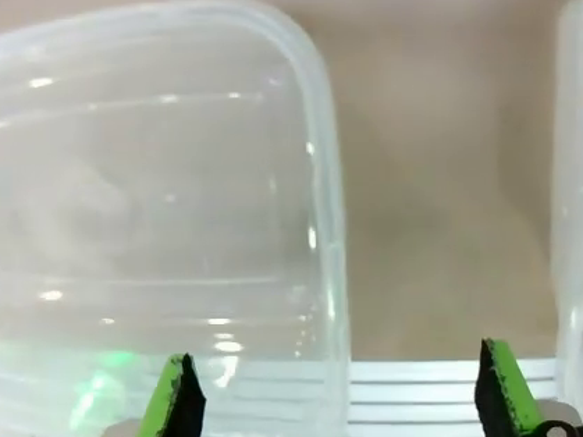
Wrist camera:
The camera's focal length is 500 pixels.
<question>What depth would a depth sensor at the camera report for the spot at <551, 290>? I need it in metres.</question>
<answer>0.271</answer>
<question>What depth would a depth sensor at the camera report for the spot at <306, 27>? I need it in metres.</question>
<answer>0.240</answer>
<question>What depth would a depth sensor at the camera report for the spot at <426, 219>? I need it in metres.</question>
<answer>0.268</answer>
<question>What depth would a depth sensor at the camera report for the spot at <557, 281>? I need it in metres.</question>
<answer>0.267</answer>
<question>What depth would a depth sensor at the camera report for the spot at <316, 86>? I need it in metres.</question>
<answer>0.252</answer>
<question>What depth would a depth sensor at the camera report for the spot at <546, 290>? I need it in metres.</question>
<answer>0.271</answer>
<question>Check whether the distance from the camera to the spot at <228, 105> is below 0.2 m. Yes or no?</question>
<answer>No.</answer>
